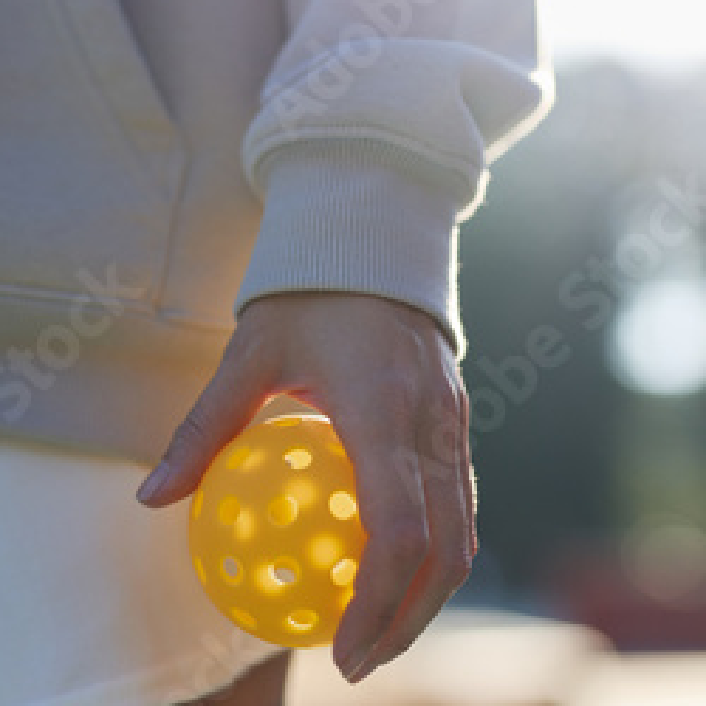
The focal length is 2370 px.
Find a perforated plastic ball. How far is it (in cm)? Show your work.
Pixel: (280, 529)
Endpoints: (278, 416), (280, 645)
Size in the image = sqrt((280 - 278)^2 + (645 - 416)^2) = 229 px
Real size ≈ 7.3 cm
Depth = focal length * real size / size in the image = 2370 * 7.3 / 229 = 75.6 cm
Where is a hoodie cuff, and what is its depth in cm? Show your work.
Pixel: (357, 230)
Endpoints: (258, 182), (456, 266)
Size in the image = sqrt((456 - 258)^2 + (266 - 182)^2) = 215 px
Real size ≈ 7.3 cm
Depth = focal length * real size / size in the image = 2370 * 7.3 / 215 = 80.5 cm
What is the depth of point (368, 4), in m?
0.855
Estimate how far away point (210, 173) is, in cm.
87.6
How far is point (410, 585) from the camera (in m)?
0.743
